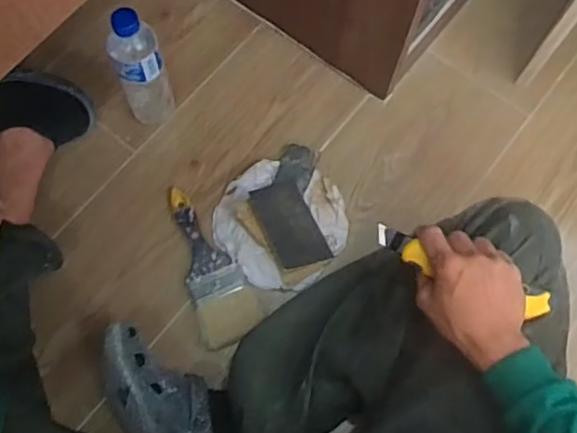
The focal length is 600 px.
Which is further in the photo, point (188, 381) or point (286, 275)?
point (286, 275)

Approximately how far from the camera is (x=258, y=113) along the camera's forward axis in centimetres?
88.7

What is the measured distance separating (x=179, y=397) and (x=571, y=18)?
644 mm

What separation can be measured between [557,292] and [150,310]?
471mm

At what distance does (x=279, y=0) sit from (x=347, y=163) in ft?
0.85

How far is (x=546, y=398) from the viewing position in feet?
1.65

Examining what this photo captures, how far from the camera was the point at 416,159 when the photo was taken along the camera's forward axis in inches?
34.27

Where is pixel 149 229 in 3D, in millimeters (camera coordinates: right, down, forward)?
(-187, 18, 802)

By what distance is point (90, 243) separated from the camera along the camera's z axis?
2.635ft

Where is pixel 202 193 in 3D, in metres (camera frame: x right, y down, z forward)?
(-0.119, -0.031, 0.826)

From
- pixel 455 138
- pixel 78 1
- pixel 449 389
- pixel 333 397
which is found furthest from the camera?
pixel 455 138

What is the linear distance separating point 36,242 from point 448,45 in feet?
2.17

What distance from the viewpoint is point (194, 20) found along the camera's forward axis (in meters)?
0.94

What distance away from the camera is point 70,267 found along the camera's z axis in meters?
0.79

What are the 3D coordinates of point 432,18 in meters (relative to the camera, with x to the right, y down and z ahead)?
(0.193, -0.267, 0.826)

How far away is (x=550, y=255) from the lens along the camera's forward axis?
62.1 cm

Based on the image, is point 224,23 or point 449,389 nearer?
point 449,389

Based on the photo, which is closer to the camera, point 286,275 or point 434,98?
point 286,275

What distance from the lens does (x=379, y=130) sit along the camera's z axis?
0.88 metres

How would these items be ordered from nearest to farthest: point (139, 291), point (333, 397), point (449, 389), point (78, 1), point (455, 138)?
1. point (78, 1)
2. point (449, 389)
3. point (333, 397)
4. point (139, 291)
5. point (455, 138)

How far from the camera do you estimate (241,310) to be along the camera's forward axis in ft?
2.49

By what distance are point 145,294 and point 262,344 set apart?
177mm

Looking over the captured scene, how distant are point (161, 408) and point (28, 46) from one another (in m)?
0.50
